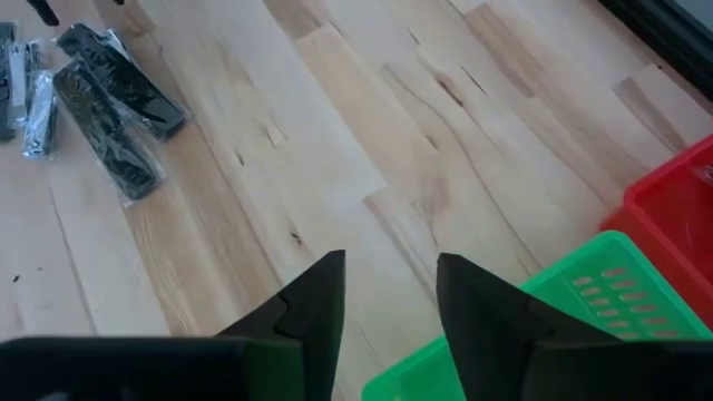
| the surface at 156,81 distance from lens | 29.8 cm |
| the surface at 686,18 depth estimate | 25.7 cm |
| distance camera to the surface at 266,156 | 27.0 cm |
| lens-to-surface at 435,170 distance | 25.6 cm |
